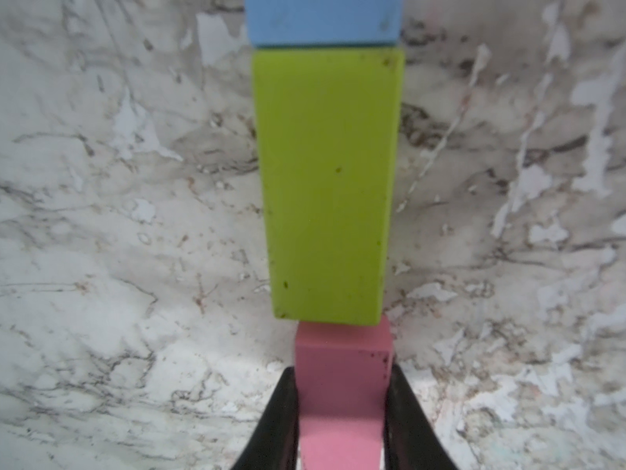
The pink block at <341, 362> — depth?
Roughly 7.8 cm.
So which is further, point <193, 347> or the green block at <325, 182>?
Point <193, 347> is further away.
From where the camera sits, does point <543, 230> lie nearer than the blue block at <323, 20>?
no
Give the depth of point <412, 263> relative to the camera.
About 7.8 cm from the camera.
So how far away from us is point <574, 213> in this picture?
About 6.4 cm from the camera.
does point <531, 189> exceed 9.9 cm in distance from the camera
no
